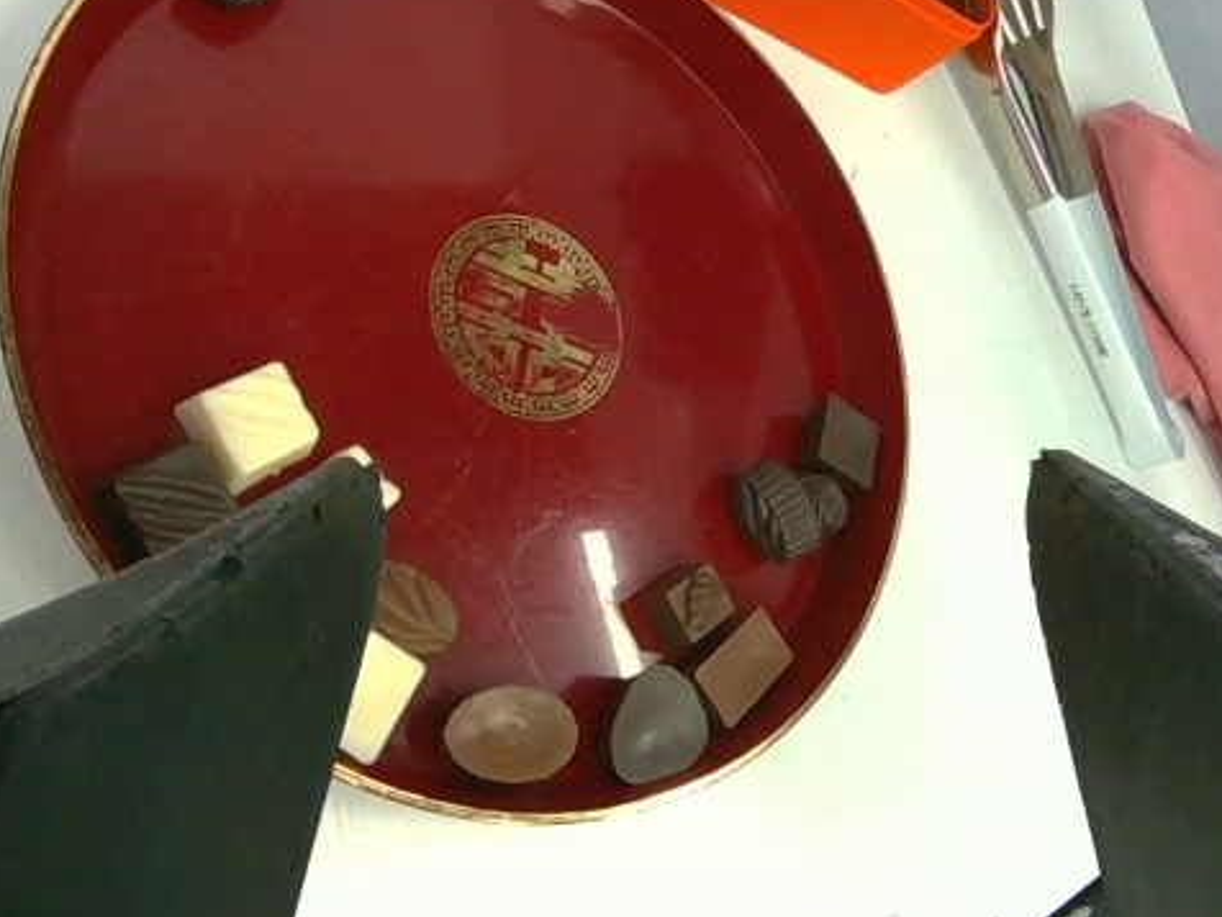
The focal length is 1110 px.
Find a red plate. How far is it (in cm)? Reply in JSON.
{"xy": [263, 155], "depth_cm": 31.5}
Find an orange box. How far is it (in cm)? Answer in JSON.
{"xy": [876, 14], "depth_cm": 47.9}
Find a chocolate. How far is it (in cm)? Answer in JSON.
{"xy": [748, 661], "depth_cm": 34.3}
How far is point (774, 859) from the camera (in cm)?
35.1
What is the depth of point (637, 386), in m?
0.373
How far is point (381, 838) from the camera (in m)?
0.280
